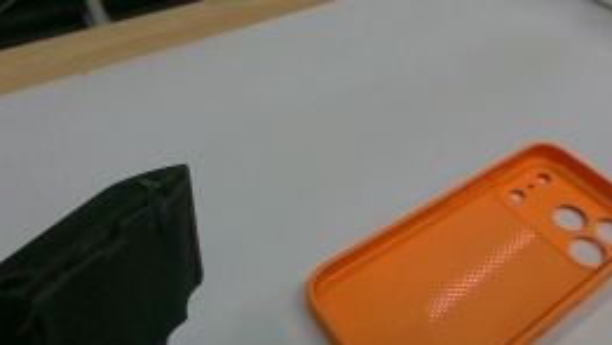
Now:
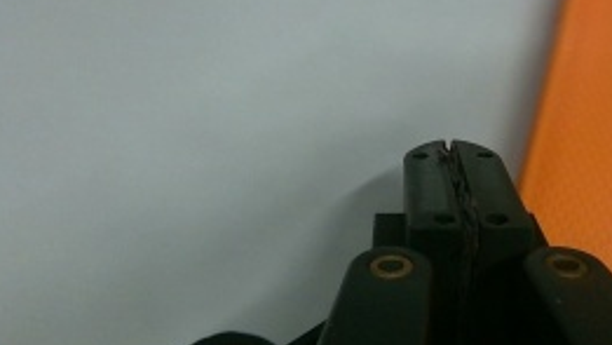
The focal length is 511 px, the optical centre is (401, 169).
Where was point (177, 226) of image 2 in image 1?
[263, 338]
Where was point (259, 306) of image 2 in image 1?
out of view
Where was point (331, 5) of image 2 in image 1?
[348, 216]
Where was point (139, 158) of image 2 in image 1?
[240, 300]
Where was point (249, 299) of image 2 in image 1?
out of view
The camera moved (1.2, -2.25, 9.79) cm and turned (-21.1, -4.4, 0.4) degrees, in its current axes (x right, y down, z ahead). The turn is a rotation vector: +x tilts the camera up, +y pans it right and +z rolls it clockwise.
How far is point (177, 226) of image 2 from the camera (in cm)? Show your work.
Same point in image 1: (263, 338)
Lens distortion: small
Corrected for the turn = (263, 338) rotated by (21.1, 4.4, -0.4) degrees = (311, 144)
Parallax in x = 311 - 177 = 134 px
Pixels from centre = 311 - 401 = -90 px
Depth = (focal length * move right - pixels from centre * move ahead) / parallax = (511 * 1.2 - (-90) * 9.79) / 134 = (613.2 - (-881.1)) / 134 = 1494.3 / 134 = 11.2 cm
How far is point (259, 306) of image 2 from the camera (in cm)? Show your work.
Same point in image 1: out of view, so can't triangulate
Depth by eye ~ 10.4 cm
